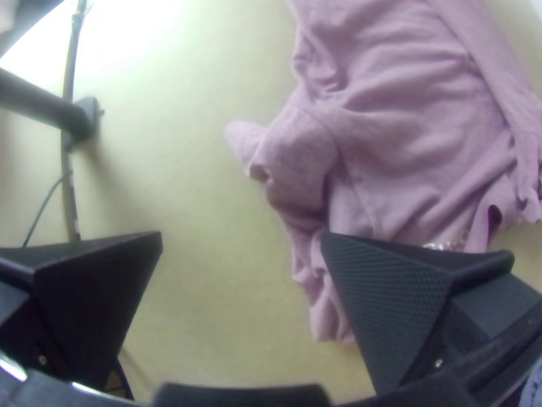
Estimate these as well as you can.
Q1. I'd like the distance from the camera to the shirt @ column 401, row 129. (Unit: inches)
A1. 6.9 in.

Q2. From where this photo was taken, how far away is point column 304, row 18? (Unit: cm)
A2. 18.4 cm.

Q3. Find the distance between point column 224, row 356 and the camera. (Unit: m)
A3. 0.187 m.

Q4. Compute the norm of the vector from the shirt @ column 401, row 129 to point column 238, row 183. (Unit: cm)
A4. 13.3 cm.

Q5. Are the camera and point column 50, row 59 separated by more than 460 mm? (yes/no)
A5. No.

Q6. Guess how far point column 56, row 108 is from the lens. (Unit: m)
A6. 0.155 m.

